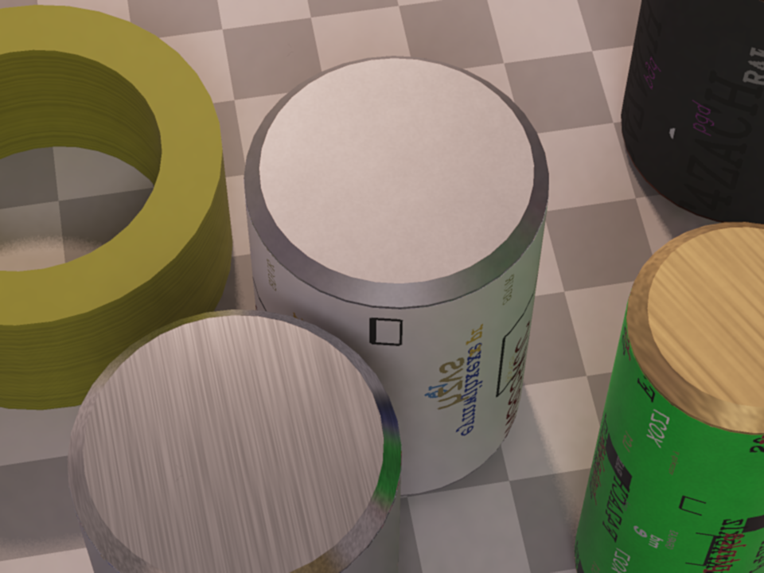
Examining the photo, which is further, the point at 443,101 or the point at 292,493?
the point at 443,101

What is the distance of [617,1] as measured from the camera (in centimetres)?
63.1

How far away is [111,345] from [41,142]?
0.310 ft

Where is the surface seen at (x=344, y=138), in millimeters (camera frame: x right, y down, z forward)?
(-9, -36, 466)

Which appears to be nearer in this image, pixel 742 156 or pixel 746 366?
pixel 746 366

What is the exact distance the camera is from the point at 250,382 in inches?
16.96

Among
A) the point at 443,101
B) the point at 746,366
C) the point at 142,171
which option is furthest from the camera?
the point at 142,171

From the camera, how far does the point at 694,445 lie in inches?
16.28

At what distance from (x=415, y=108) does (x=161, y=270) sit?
9.2cm

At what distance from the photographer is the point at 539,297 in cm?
57.2

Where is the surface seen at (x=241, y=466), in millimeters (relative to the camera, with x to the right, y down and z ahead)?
(-31, 39, 420)

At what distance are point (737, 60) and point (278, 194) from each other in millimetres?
140

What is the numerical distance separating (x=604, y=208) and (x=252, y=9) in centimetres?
13.5

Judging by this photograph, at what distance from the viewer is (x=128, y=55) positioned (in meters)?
0.56

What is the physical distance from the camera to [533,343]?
0.56 m

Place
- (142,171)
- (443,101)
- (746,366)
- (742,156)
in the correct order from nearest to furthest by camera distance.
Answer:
(746,366) < (443,101) < (742,156) < (142,171)

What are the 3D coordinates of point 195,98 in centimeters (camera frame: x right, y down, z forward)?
(-5.3, -5.4, 55.0)

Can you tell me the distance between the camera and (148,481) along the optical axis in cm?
41.8

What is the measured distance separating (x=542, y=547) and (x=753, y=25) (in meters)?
0.15

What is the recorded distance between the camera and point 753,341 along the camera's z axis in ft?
1.34

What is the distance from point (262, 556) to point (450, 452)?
117 millimetres

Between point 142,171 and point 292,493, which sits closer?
point 292,493

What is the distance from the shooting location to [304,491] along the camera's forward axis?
417mm
